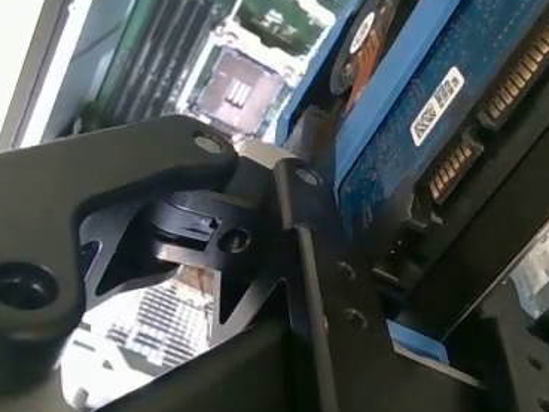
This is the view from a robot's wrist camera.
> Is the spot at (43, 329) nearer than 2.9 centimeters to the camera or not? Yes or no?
No
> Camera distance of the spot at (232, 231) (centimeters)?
10.6 centimeters
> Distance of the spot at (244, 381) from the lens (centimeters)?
7.4 centimeters
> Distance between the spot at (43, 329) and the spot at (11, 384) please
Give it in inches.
0.3 inches
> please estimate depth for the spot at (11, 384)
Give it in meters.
0.066 meters
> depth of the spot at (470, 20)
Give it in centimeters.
10.0 centimeters
